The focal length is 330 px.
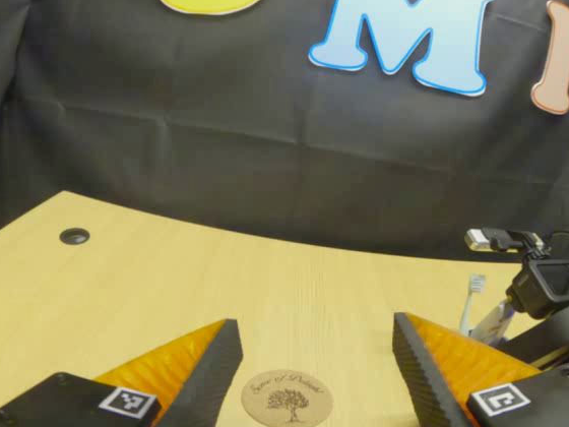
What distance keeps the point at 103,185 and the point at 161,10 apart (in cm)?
51.0

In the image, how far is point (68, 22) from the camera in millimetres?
588

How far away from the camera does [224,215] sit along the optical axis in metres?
0.762

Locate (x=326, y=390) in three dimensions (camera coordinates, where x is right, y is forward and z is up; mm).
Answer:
(40, 311, -226)

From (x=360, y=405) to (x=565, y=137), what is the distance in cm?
82.9

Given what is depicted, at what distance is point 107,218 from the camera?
22.92 inches

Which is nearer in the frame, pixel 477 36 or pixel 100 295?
pixel 100 295

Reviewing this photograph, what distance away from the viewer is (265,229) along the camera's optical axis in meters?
0.771

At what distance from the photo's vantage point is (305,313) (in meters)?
0.442

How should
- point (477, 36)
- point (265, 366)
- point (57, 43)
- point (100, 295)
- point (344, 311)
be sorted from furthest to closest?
1. point (57, 43)
2. point (477, 36)
3. point (344, 311)
4. point (100, 295)
5. point (265, 366)

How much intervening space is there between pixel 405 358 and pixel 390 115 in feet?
2.119

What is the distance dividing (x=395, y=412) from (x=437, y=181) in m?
0.586

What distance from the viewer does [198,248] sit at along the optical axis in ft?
1.849

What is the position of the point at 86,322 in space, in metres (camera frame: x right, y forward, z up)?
(-0.248, 0.333, -0.162)

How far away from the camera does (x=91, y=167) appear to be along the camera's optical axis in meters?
0.731

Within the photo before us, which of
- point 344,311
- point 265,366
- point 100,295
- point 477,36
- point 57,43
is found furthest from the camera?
point 57,43

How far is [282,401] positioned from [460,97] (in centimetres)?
72.6

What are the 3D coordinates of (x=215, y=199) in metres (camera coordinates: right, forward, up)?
(-0.161, 0.748, 0.034)

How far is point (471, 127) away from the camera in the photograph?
2.059 ft

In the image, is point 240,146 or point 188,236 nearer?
point 188,236

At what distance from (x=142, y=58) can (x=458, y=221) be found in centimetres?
88.7

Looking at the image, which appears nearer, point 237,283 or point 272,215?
point 237,283

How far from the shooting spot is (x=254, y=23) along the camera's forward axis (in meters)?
0.597
